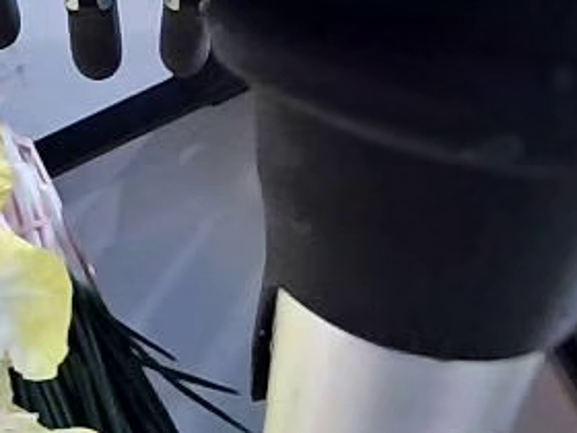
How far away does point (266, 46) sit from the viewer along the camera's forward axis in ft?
0.203

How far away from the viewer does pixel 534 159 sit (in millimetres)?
59

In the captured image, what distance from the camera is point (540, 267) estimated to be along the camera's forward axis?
0.231ft

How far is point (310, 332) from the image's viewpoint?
83 millimetres

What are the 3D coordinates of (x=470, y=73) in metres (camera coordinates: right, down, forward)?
(0.016, -0.013, 0.056)

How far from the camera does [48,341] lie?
326 mm

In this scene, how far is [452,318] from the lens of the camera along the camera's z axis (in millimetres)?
76

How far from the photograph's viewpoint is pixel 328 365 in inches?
3.26

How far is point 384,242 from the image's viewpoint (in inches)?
2.78

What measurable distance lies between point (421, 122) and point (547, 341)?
3.7 centimetres

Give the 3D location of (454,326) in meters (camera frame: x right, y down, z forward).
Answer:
(0.019, 0.012, 0.076)

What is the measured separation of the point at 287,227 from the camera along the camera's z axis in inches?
3.12

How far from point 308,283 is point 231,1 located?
3.6cm

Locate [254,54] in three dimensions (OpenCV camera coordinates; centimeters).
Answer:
(-0.4, -1.7, 6.4)

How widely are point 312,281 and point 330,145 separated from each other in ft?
0.069
